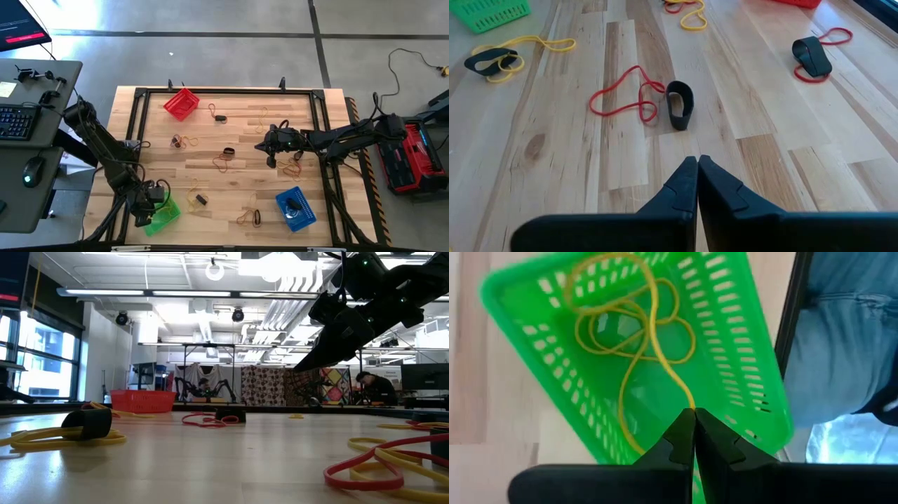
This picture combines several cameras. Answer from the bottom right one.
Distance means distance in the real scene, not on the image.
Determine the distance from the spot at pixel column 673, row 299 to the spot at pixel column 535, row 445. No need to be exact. 13cm
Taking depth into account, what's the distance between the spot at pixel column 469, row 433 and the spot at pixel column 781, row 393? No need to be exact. 19cm
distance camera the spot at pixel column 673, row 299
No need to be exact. 16cm
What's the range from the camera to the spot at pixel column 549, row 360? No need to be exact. 10cm
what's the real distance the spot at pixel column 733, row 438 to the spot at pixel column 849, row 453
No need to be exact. 190cm
